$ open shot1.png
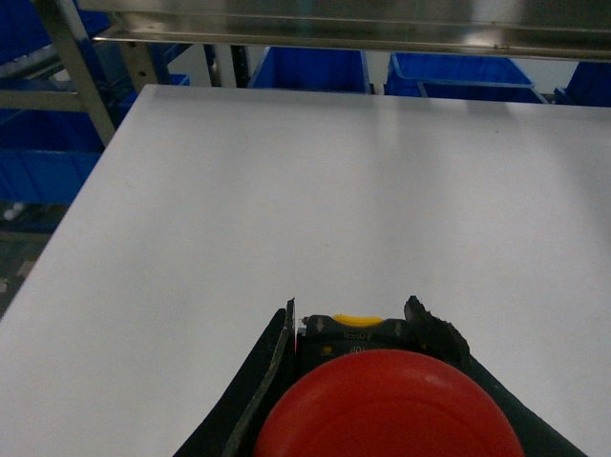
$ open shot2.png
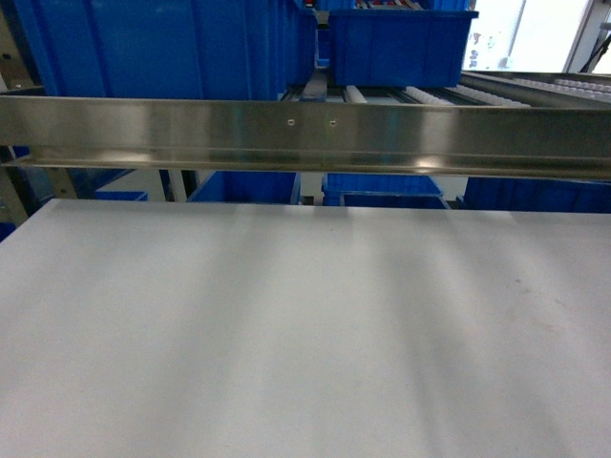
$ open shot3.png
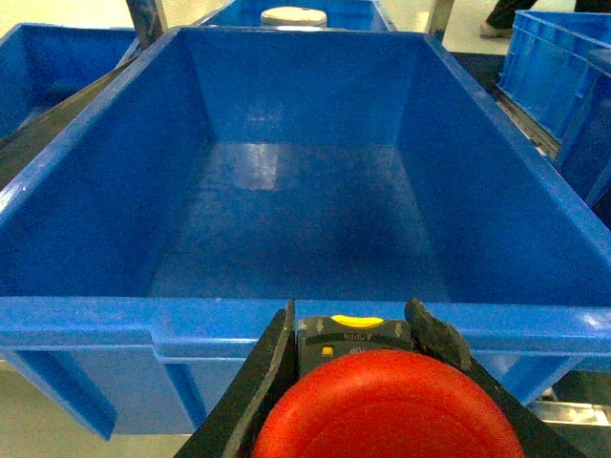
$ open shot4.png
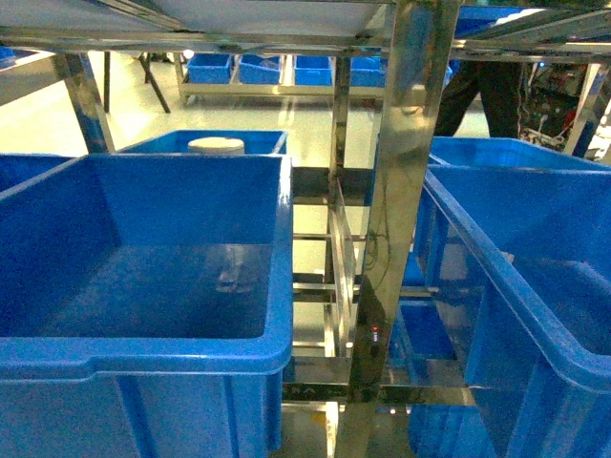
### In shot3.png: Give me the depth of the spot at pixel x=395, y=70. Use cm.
about 55 cm

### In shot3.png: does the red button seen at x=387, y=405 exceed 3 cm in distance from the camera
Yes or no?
yes

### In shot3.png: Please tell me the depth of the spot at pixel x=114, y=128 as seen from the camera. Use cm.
about 33 cm

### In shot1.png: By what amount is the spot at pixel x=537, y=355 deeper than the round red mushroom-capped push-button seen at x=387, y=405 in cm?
about 25 cm

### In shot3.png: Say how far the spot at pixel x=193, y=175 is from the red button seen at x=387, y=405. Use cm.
about 53 cm

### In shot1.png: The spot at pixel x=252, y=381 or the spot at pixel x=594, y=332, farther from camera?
the spot at pixel x=594, y=332

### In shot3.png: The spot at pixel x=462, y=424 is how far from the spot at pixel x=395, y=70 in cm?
about 56 cm

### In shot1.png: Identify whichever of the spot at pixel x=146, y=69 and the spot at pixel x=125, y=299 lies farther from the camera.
the spot at pixel x=146, y=69

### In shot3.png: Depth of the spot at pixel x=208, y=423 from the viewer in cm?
about 6 cm

